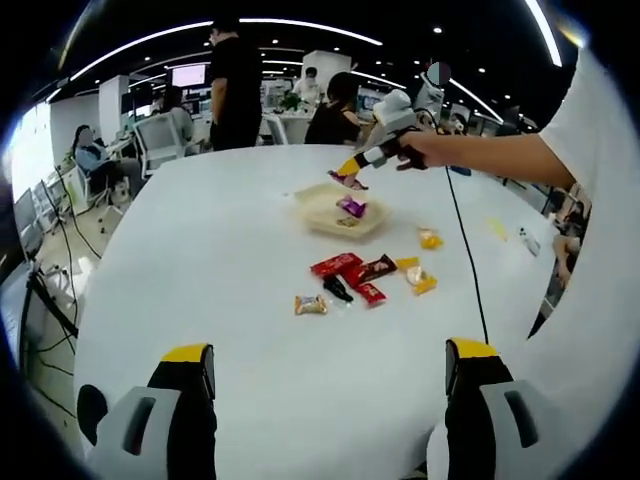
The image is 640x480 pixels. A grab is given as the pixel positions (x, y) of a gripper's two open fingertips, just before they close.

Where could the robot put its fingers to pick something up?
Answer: [[363, 257], [379, 283]]

